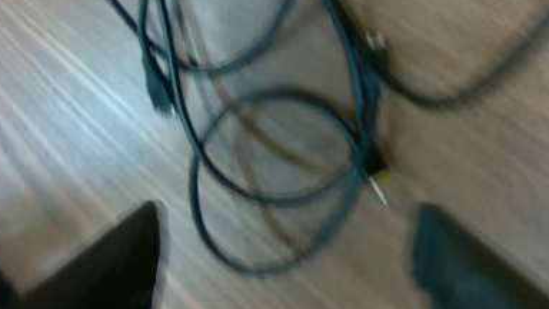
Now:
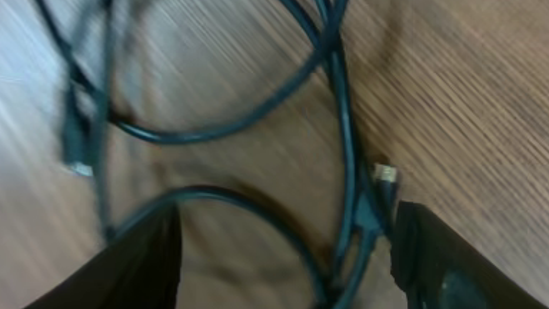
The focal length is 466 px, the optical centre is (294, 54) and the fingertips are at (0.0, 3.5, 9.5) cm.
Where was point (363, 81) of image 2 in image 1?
out of view
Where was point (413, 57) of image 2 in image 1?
out of view
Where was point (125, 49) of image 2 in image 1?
[178, 18]
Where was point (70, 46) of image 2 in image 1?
[140, 26]
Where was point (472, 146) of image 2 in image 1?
[435, 3]
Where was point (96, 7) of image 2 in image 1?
out of view
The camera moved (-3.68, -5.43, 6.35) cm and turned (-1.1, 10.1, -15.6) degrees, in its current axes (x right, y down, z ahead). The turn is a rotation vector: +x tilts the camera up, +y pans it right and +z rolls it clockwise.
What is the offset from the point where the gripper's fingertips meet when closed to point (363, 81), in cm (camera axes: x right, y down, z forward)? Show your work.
In image 1: out of view, so can't triangulate
Estimated depth ~ 19.8 cm
Right of the camera = (x - centre x) * depth / focal length = (363 - 294) * 19.8 / 466 = 2.9 cm
Down from the camera = (y - centre y) * depth / focal length = (81 - 54) * 19.8 / 466 = 1.1 cm
Offset = (right, down, depth) - fingertips = (2.9, 1.1, 19.8) - (0.0, 3.5, 9.5) = (2.9, -2.4, 10.3) cm
Would the fingertips close on that exact spot? no
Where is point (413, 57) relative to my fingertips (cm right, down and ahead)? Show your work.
In image 1: out of view, so can't triangulate
Estimated depth ~ 19.4 cm
Right of the camera = (x - centre x) * depth / focal length = (413 - 294) * 19.4 / 466 = 5.0 cm
Down from the camera = (y - centre y) * depth / focal length = (57 - 54) * 19.4 / 466 = 0.1 cm
Offset = (right, down, depth) - fingertips = (5.0, 0.1, 19.4) - (0.0, 3.5, 9.5) = (5.0, -3.4, 9.9) cm
Would the fingertips close on that exact spot? no
